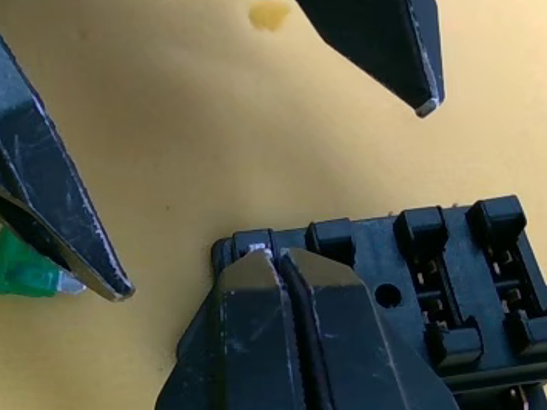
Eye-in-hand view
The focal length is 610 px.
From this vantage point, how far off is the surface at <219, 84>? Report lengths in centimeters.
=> Maybe 16.3 cm.
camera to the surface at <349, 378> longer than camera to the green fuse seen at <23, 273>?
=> No
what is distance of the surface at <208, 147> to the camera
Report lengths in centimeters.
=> The surface at <208, 147> sits about 15.3 cm away.
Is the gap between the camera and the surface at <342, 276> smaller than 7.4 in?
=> Yes
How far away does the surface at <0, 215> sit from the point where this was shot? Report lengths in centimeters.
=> 9.5 cm from the camera.
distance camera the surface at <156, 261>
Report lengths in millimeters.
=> Close to 135 mm.
